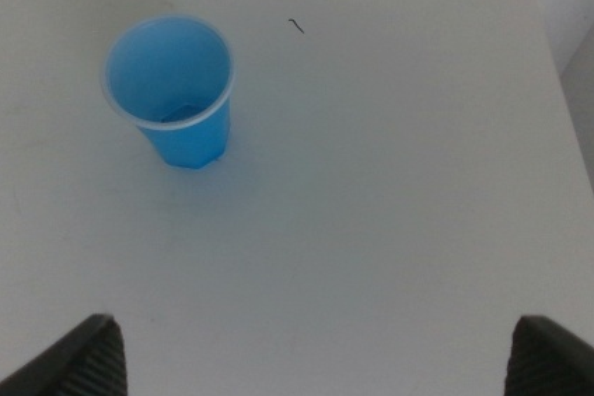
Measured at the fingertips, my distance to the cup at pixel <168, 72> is 29cm.
